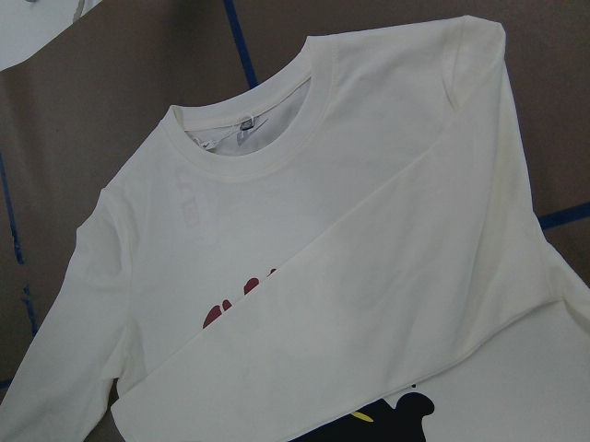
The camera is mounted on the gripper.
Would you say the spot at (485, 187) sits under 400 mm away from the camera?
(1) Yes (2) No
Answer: 1
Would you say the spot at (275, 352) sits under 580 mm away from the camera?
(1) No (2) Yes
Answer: 2
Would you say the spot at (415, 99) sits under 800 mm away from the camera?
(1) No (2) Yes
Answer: 2
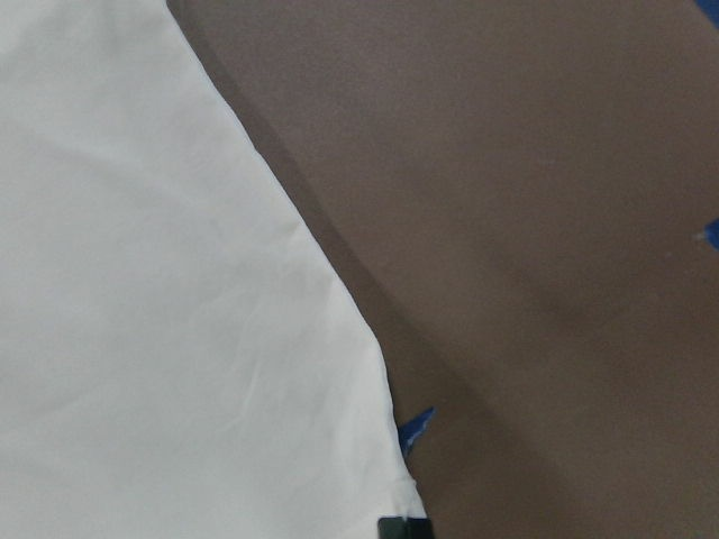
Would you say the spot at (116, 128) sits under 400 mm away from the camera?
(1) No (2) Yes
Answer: 2
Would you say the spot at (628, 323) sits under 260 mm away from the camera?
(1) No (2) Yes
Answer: 2
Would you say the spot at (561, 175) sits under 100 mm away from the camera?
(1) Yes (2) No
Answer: 2
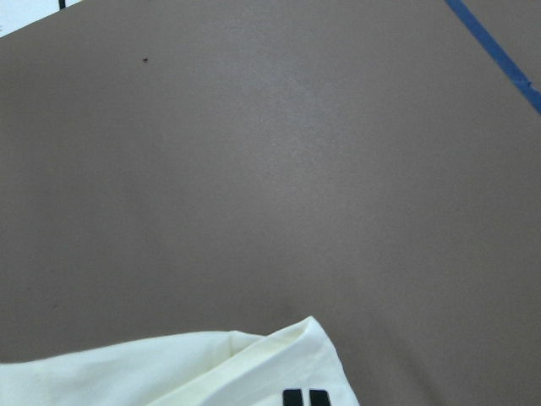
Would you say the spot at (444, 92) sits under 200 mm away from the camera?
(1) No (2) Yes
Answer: 1
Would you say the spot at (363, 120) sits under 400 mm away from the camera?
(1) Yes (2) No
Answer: 1
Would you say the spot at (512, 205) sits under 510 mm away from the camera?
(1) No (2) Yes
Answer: 2
